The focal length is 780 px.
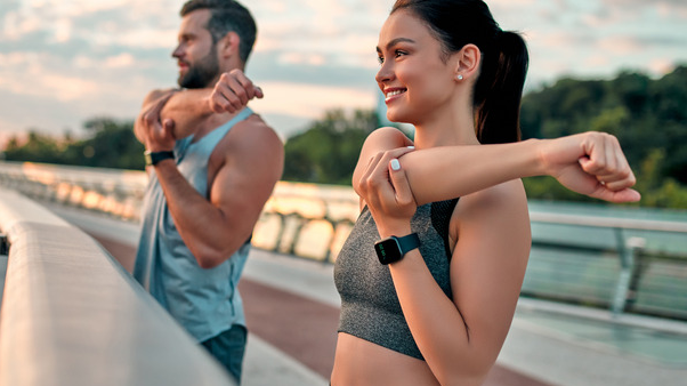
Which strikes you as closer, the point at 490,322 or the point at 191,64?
the point at 490,322

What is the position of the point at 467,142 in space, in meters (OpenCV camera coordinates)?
(0.27, -0.11, 1.71)

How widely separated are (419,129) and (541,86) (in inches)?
3031

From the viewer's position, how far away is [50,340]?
70cm

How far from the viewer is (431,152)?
4.51 ft

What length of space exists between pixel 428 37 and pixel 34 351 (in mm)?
1158

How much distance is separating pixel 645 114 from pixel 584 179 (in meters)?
66.9

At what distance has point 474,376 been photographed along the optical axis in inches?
58.7

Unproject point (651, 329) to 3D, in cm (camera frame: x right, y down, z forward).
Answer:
(313, 139, 793)

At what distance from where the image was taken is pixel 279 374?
552 centimetres

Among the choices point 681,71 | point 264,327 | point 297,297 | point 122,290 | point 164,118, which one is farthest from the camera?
point 681,71

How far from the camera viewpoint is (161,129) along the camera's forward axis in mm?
2414

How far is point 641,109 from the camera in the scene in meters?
65.2

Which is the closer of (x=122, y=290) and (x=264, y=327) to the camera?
(x=122, y=290)

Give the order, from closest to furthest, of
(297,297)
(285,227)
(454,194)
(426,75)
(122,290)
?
(122,290), (454,194), (426,75), (297,297), (285,227)

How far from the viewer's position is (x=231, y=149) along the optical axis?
8.27 feet

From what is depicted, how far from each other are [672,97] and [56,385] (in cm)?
6780

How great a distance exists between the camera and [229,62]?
9.05 ft

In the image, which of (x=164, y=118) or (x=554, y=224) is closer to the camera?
(x=164, y=118)

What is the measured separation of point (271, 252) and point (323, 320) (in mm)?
6559

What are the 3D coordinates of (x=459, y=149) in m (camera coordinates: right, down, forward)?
(0.20, -0.08, 1.34)

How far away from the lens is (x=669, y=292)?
828 centimetres

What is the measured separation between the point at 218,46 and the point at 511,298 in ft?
5.38
